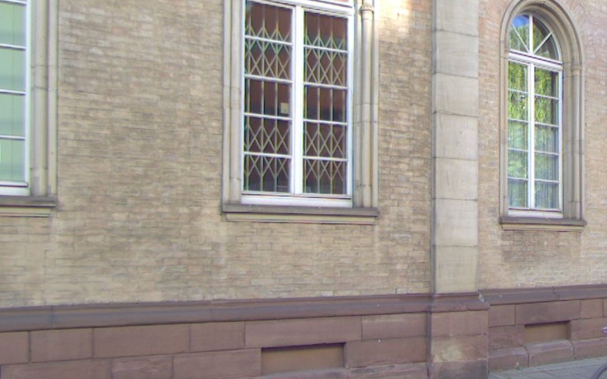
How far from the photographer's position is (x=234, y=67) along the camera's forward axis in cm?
643

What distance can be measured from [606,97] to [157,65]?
6023 mm

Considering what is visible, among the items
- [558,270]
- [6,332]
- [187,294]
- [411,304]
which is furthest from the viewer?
[558,270]

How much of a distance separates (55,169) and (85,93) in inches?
26.2

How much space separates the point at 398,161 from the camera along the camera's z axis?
682 centimetres

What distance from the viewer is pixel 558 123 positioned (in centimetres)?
838

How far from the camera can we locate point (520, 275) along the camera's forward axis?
768cm

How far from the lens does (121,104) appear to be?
6056 mm

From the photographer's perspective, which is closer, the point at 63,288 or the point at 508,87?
the point at 63,288

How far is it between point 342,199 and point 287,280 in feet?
3.35

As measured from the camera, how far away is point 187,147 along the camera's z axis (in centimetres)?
617

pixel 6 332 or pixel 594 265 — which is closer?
pixel 6 332

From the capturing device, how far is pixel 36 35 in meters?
5.96

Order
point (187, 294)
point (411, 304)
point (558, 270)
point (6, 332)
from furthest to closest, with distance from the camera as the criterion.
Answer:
1. point (558, 270)
2. point (411, 304)
3. point (187, 294)
4. point (6, 332)

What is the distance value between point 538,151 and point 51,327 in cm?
607

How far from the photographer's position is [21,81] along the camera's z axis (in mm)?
6065

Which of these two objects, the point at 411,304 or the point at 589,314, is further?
the point at 589,314

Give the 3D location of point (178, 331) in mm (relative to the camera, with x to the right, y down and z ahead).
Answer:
(-1077, 1218, 5968)

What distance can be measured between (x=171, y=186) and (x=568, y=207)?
203 inches

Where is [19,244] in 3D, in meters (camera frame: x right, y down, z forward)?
(-2.24, 0.45, 5.79)

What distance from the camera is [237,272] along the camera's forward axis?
20.5 feet

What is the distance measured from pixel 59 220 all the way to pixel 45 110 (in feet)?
2.88

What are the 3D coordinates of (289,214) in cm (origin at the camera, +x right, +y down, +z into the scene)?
(-11, 24, 640)
